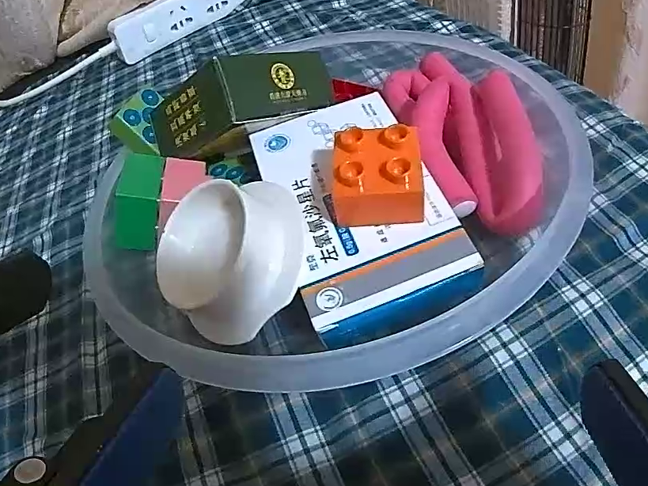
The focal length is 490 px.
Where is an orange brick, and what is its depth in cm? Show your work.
Location: (379, 176)
Edges: (368, 129), (375, 226)
Size in the image = √((375 − 368)² + (226 − 129)²) = 97 px
True size ≈ 3.6 cm
Depth = focal length × true size ÷ size in the image = 490 × 3.6 ÷ 97 = 18.2 cm
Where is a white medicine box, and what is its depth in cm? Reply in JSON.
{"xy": [389, 267], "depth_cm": 16.8}
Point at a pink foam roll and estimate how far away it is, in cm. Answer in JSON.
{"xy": [483, 141], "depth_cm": 20.3}
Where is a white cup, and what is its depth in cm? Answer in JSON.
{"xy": [231, 257], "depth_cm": 16.0}
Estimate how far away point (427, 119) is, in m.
0.213
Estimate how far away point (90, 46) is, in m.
0.448
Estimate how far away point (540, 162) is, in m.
0.186
